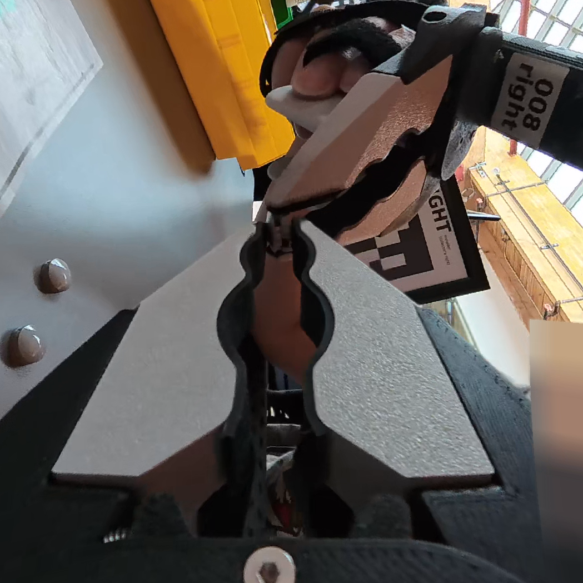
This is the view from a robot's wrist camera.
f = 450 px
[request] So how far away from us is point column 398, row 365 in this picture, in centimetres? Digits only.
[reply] 8.3
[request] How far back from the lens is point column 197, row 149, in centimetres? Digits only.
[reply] 47.6
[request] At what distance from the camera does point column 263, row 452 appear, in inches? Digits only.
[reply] 16.9
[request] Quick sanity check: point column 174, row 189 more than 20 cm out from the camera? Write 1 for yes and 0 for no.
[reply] 1
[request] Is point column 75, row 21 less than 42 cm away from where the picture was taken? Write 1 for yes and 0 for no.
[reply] 1
